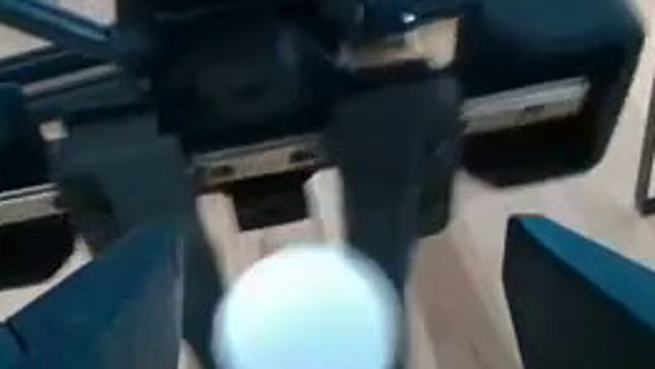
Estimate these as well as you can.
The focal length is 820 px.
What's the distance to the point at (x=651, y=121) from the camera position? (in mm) The point at (x=651, y=121) sits about 453 mm away.
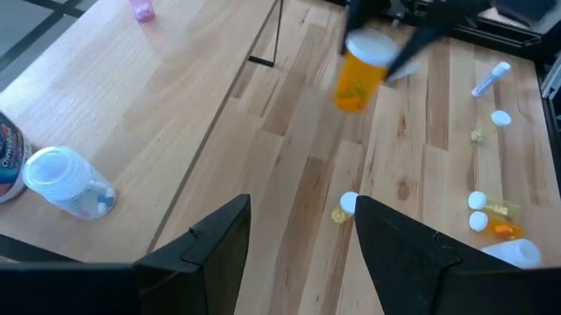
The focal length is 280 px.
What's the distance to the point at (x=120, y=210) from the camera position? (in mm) The point at (x=120, y=210) sits about 227 mm away.
